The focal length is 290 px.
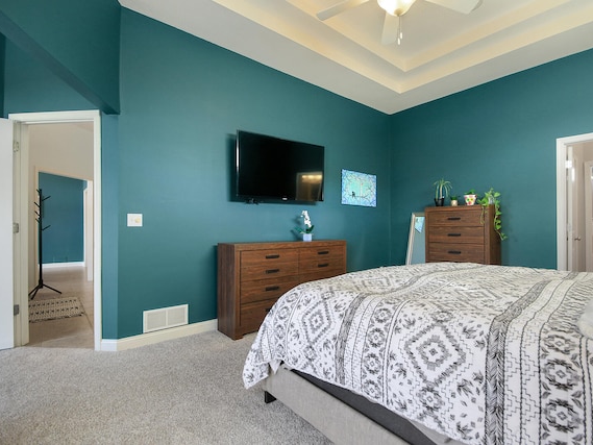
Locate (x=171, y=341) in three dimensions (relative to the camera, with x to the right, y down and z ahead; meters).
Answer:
(-1.12, 1.07, 2.70)

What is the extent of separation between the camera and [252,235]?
332 centimetres

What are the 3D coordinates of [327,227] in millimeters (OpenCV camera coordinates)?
(439, 73, 3987)

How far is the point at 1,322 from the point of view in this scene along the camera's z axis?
8.38ft

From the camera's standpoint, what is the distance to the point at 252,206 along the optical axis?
3318mm

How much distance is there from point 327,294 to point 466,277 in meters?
0.92

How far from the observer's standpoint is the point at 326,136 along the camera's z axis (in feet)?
13.2

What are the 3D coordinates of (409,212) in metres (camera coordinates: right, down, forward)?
(1.78, -0.16, 4.52)

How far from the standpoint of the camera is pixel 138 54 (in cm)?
265

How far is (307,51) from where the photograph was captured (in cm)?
312

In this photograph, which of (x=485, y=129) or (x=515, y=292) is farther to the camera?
(x=485, y=129)

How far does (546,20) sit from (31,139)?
22.8 feet

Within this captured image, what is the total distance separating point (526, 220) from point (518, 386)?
3417 mm

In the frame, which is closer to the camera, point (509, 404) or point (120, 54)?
point (509, 404)

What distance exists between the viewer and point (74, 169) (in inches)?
221

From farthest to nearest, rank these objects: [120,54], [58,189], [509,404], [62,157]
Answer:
[58,189] > [62,157] > [120,54] > [509,404]

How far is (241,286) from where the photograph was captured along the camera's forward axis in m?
2.74

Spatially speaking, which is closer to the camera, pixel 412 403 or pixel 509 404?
pixel 509 404

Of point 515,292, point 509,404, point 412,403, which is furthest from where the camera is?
point 515,292

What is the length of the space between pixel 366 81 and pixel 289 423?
3787mm

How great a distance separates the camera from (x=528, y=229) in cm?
334

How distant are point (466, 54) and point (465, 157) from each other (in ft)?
4.16

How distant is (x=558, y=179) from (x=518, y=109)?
0.98 meters
